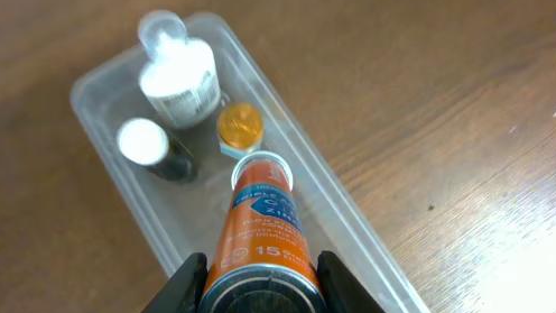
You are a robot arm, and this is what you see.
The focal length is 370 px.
Roughly how far is the spot at 280,219 from the spot at 146,26 in the actual scene in centimeters? Leave out the unit. -> 18.2
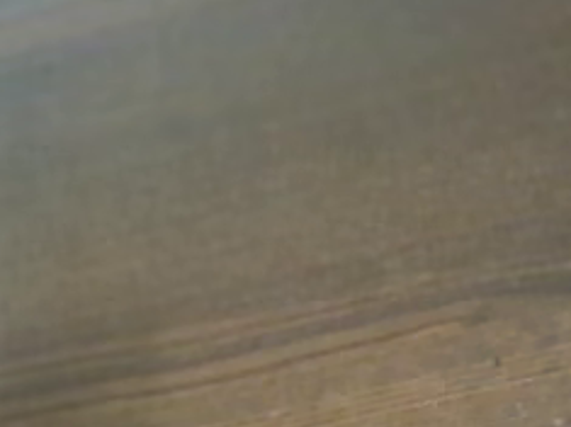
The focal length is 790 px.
Roughly how far is the spot at 263,265 from the spot at 334,360 in the actual scene in centimeters? Leave out the unit. -> 5.5
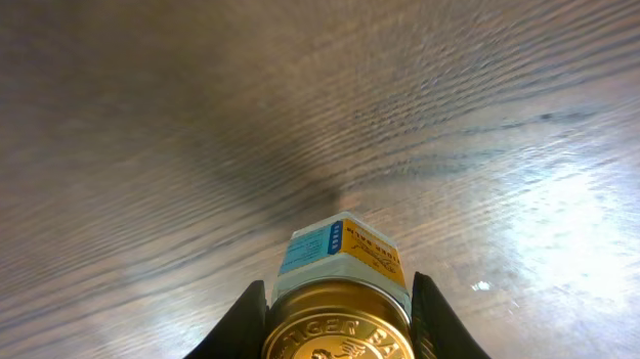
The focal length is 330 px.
Roughly how far is the spot at 525,182 from the spot at 573,290 in the actual scene in centimeters? Leave out the unit. -> 6.2
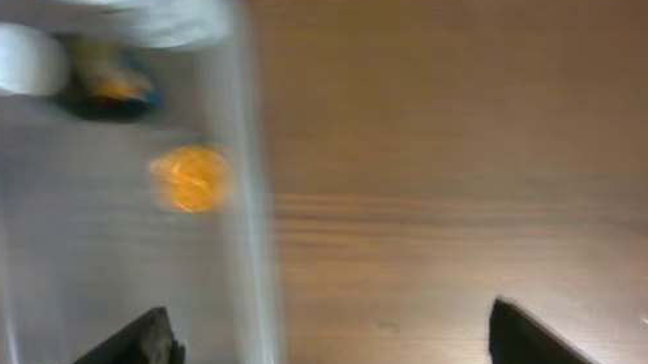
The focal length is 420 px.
Roughly how far is the spot at 528,308 from the spot at 179,47 in the actual scene in centimeters? Leave out the unit. -> 30.5
